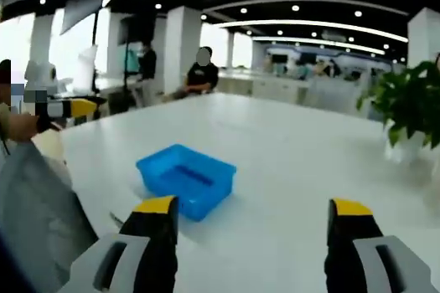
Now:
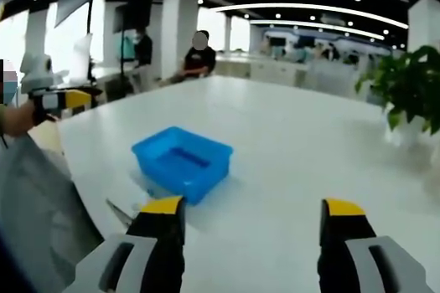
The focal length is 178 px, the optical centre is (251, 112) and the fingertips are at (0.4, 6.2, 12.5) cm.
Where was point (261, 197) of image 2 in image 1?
[263, 214]
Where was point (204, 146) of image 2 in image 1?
[208, 165]
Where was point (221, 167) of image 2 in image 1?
[225, 186]
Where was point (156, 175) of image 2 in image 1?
[160, 191]
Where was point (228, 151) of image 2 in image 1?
[231, 170]
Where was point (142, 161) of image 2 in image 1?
[147, 177]
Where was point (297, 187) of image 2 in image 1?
[299, 204]
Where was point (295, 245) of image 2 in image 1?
[297, 259]
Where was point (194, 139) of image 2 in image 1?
[198, 157]
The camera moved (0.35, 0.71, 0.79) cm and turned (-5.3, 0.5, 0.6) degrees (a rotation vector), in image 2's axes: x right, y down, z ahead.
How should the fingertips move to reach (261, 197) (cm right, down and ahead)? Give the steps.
In image 1: (263, 214)
Lens distortion: too large to triangulate
Depth ~ 27.5 cm
Right of the camera ~ 1.6 cm
Down from the camera ~ 14.1 cm
From the fingertips = (right, down, depth) - fingertips = (1.6, 14.1, 27.5) - (0.4, 6.2, 12.5) = (1.2, 7.9, 15.0) cm
Would closing now pinch that exact spot? no
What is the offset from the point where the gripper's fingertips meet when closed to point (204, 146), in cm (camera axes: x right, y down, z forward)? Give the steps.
In image 1: (208, 165)
Lens distortion: small
Corrected for the turn = (208, 165) rotated by (5.3, -0.5, -0.6) degrees = (208, 148)
Shift in x = 208 - 204 = 4 px, too small to triangulate
Depth ~ 34.3 cm
Right of the camera ~ -9.3 cm
Down from the camera ~ 6.8 cm
From the fingertips = (right, down, depth) - fingertips = (-9.3, 6.8, 34.3) - (0.4, 6.2, 12.5) = (-9.7, 0.6, 21.8) cm
Would closing now pinch that exact spot? no
